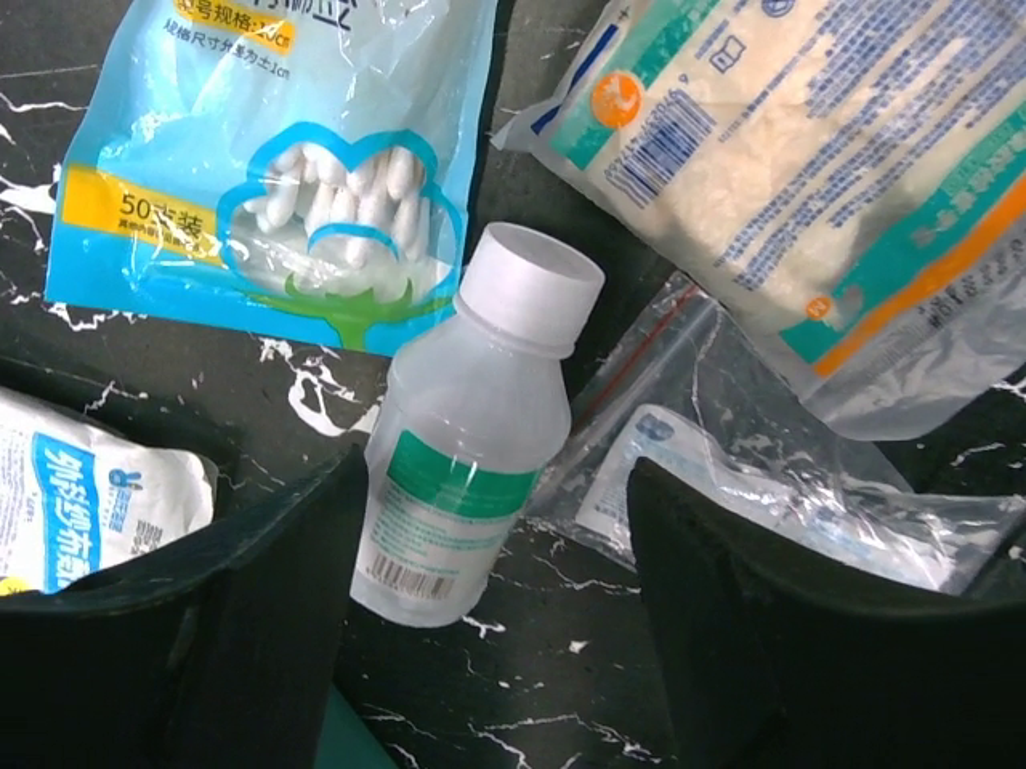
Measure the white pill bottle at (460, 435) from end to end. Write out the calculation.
Actual size ≈ 10.2 cm
Edge pixels: (367, 608), (564, 245)
Size in pixels = sqrt((564 - 367)^2 + (608 - 245)^2) = 413 px
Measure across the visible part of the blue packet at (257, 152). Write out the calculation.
Actual size ≈ 8.2 cm
Edge pixels: (80, 128), (469, 181)
Size in pixels = sqrt((469 - 80)^2 + (181 - 128)^2) = 393 px
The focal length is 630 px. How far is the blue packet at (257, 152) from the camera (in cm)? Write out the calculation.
Depth = focal length * actual size / size in pixels = 630 * 8.2 / 393 = 13.1 cm
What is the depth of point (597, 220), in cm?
15.6
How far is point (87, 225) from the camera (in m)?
0.137
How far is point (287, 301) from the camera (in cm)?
15.7
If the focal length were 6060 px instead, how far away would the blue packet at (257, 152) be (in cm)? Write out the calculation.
Depth = focal length * actual size / size in pixels = 6060 * 8.2 / 393 = 126.4 cm
